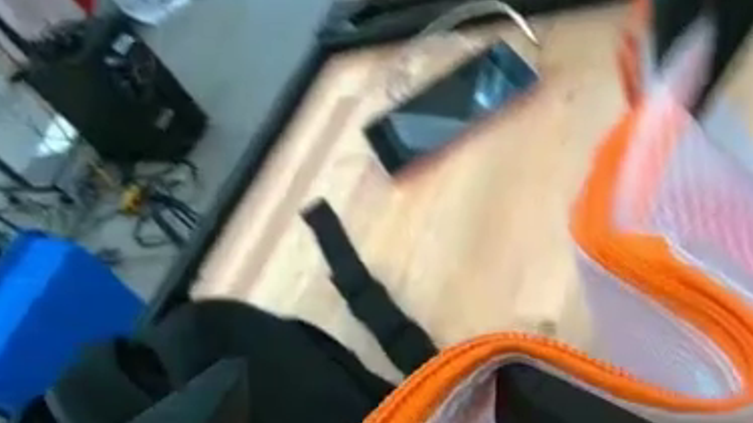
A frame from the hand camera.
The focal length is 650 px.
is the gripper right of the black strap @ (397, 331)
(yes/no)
No
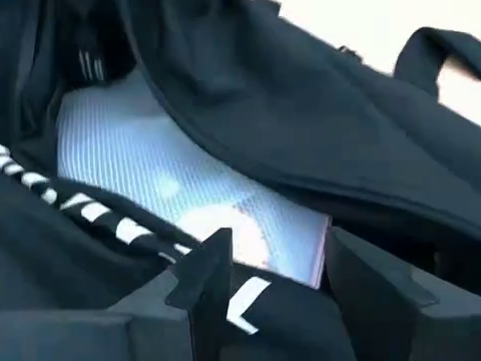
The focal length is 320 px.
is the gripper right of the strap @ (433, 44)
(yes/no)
No
